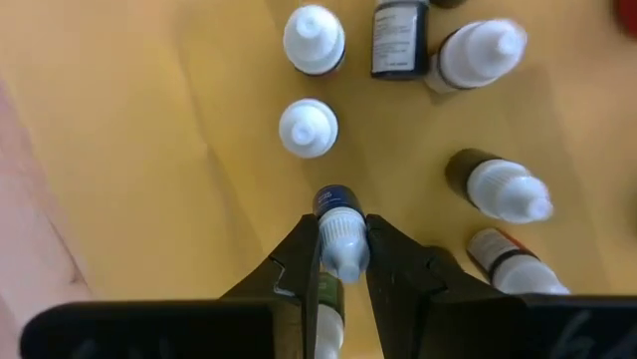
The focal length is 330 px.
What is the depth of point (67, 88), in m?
0.135
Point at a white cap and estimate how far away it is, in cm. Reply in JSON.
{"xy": [313, 34], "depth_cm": 8.3}
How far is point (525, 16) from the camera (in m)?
0.117
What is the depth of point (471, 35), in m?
0.086
